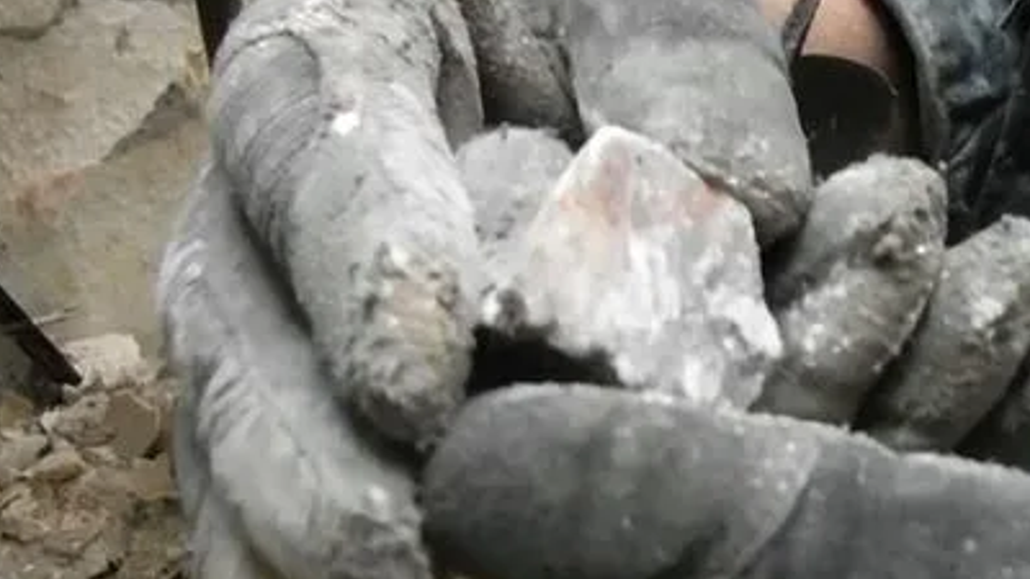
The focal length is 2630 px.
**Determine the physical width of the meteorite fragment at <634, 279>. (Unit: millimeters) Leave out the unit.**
45

